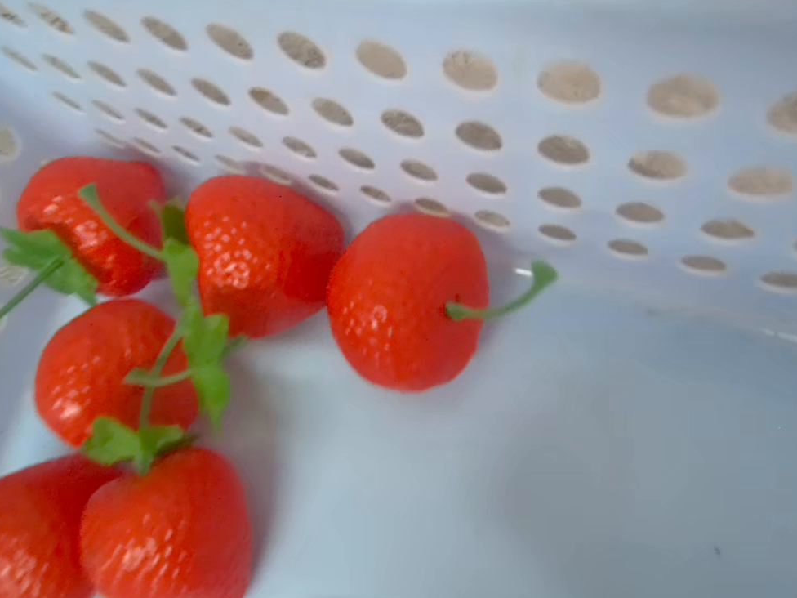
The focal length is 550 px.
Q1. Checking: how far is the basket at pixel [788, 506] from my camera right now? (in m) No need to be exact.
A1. 0.12 m.

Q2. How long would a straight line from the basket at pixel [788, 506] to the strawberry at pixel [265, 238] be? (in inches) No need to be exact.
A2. 5 in.

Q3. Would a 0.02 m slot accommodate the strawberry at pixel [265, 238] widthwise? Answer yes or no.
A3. No.

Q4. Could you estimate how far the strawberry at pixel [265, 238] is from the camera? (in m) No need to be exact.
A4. 0.13 m.

